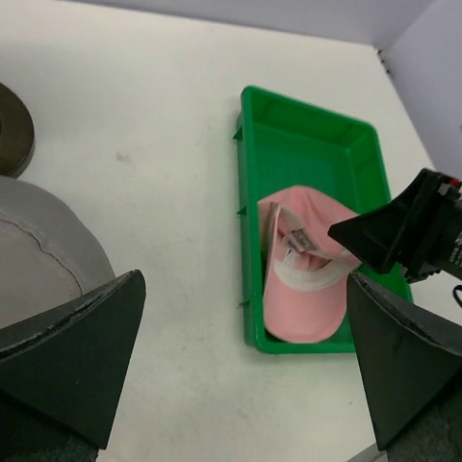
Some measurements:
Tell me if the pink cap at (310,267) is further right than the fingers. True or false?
true

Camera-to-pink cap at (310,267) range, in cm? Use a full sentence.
The pink cap at (310,267) lies at roughly 52.0 centimeters from the camera.

